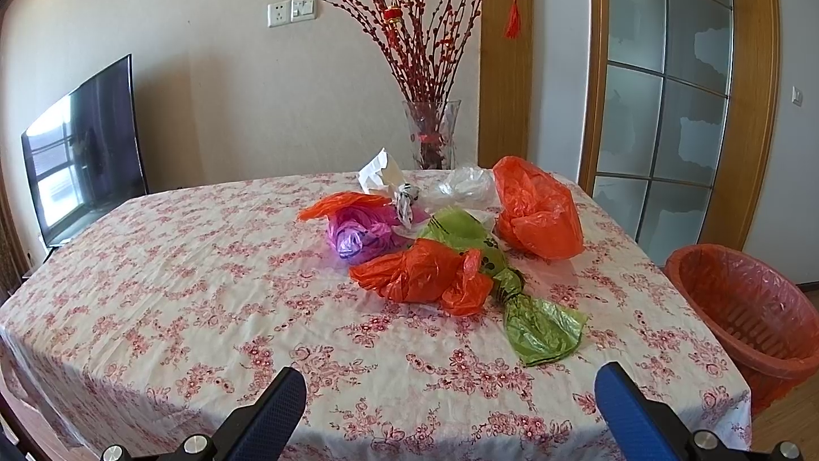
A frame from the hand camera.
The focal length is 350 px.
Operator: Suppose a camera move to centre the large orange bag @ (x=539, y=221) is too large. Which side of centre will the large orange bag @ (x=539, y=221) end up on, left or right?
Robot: left
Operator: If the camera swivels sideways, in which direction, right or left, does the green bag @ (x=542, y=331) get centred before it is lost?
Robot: right
